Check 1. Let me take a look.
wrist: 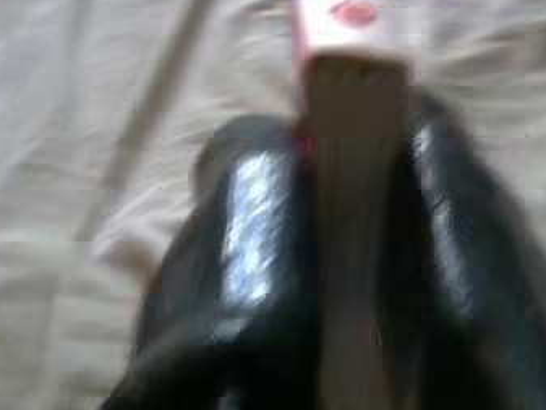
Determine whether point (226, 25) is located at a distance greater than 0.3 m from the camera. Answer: Yep
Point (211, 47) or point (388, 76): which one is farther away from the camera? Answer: point (211, 47)
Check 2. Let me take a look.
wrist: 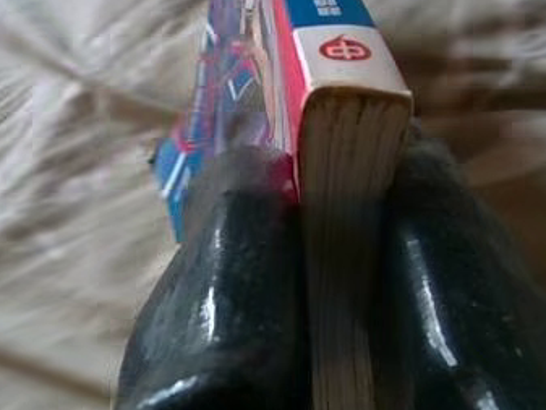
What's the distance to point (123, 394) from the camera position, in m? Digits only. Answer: 0.063
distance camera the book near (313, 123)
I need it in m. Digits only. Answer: 0.070
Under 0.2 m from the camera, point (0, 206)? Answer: Nope
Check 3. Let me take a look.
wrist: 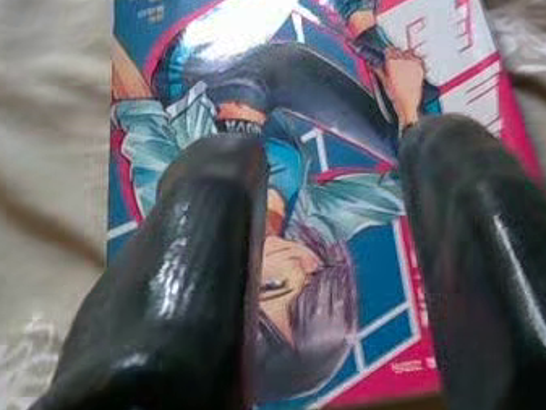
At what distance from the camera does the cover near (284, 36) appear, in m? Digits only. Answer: 0.251
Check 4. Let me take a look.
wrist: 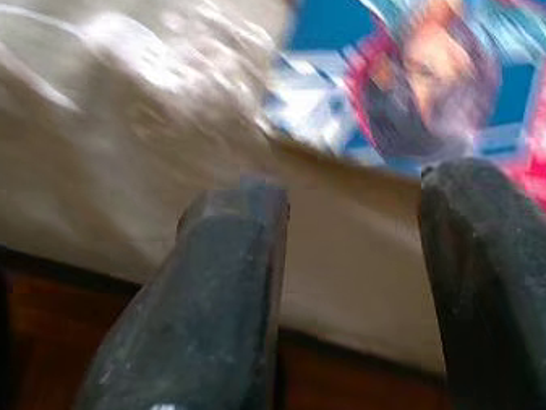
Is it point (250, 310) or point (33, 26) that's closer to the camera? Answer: point (250, 310)
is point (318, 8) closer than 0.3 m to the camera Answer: Yep
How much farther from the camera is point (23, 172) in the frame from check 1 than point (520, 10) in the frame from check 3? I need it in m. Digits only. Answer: 0.267
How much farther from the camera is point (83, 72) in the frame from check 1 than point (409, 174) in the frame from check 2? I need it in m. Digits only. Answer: 0.518
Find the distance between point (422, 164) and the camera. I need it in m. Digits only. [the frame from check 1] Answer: 0.069
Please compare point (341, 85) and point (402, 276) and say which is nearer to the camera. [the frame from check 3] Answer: point (402, 276)
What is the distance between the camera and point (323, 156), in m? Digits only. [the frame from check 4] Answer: 0.242
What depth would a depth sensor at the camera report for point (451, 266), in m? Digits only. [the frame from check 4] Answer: 0.084
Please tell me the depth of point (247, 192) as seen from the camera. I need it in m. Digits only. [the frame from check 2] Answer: 0.073
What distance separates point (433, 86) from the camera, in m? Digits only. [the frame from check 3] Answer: 0.230
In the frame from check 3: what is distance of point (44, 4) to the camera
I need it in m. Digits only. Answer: 0.296
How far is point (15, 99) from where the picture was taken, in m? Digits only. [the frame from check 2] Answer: 0.382
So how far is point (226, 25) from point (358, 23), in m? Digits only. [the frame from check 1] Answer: 0.541
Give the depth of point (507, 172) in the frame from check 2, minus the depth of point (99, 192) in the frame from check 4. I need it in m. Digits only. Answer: -0.064
